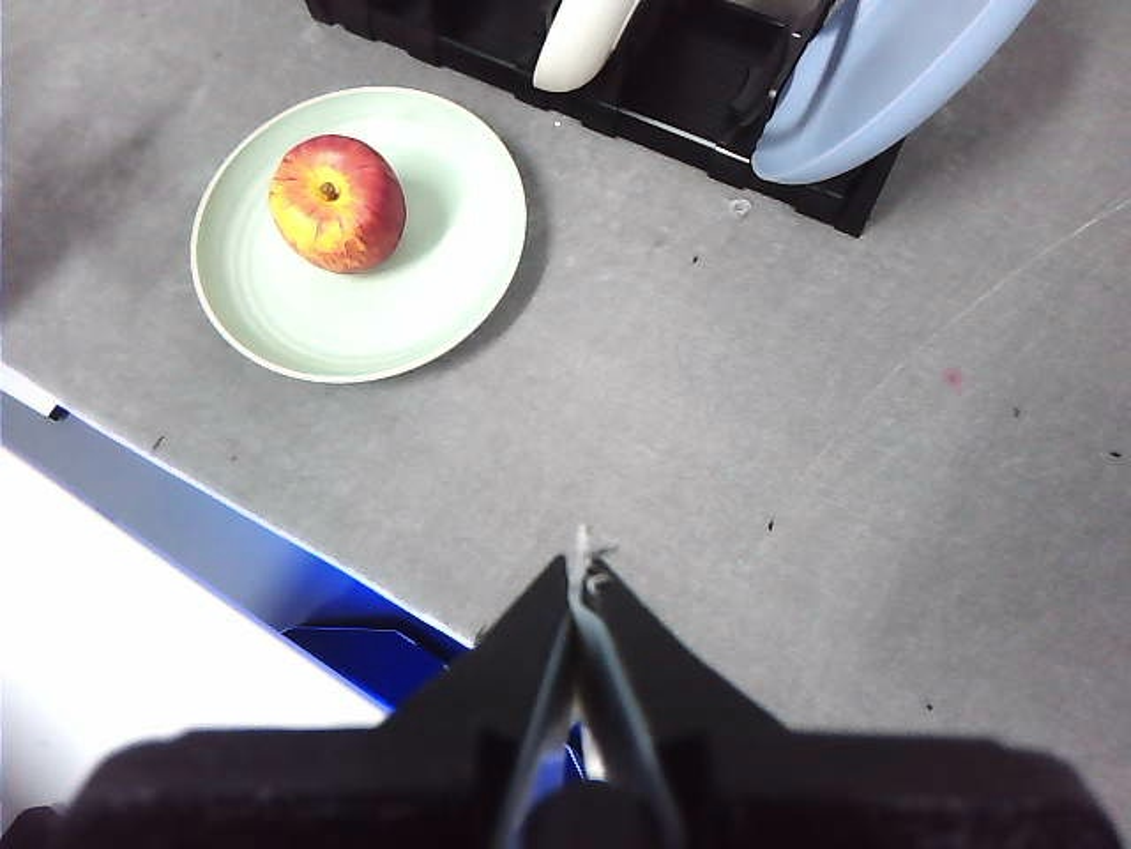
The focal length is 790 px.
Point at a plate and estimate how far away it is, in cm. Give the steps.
Pixel: (442, 248)
Opposite edges: (191, 235), (525, 235)
Size in the image = 525 - 191 = 334 px
Physical size ≈ 19.9 cm
Distance from the camera = focal length * physical size / size in the image = 790 * 19.9 / 334 = 47.1 cm
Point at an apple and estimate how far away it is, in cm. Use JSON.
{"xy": [336, 202], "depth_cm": 43.1}
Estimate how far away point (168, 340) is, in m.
0.481
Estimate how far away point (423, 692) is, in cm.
8.6
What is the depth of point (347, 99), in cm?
50.4
